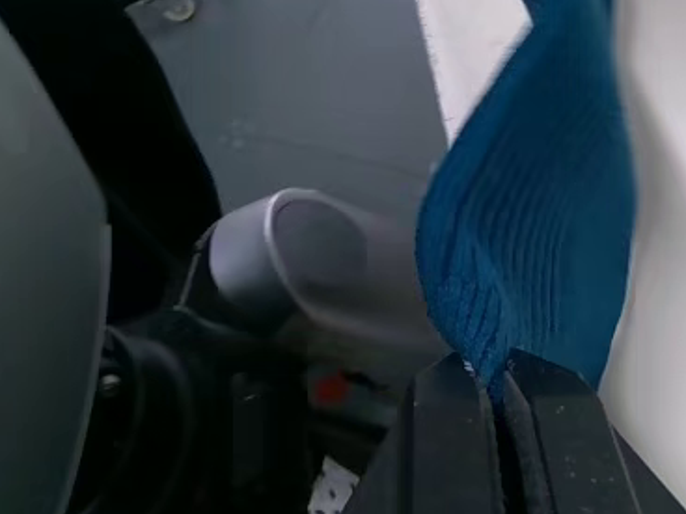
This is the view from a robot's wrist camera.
Prompt: Say whether the spot at <511, 351> sits closer to the lens than the spot at <576, 490> does.
Response: no

Prompt: At what distance from the camera does the spot at <621, 464> appear?
Response: 2.5 inches

Prompt: Who is nearer to the camera, the spot at <466, 282> or the spot at <315, 274>?
Response: the spot at <466, 282>

Prompt: The spot at <252, 390> is how far from the camera?
Response: 12.2 inches

Prompt: In this picture, how far from the camera is the spot at <250, 421>?
Response: 11.9 inches

Prompt: How far is the spot at <315, 274> away from the spot at <511, 351>?
Response: 11.7 inches

